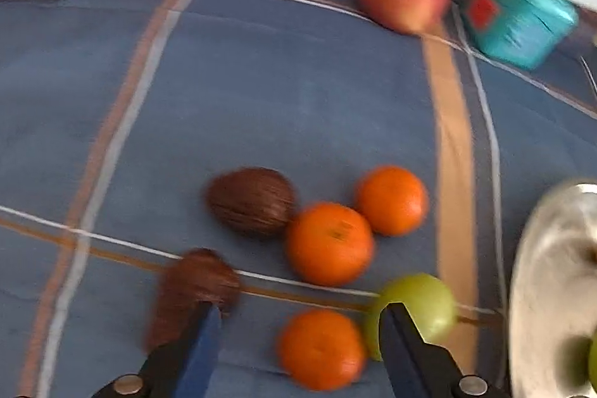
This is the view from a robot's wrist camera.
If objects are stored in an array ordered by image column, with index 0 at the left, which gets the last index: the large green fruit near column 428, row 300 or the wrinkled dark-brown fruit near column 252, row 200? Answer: The large green fruit.
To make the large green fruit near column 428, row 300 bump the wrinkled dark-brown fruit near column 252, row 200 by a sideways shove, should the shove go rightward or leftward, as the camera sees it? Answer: Leftward.
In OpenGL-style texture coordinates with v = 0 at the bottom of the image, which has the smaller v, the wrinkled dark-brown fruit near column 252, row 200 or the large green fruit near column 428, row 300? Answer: The large green fruit.
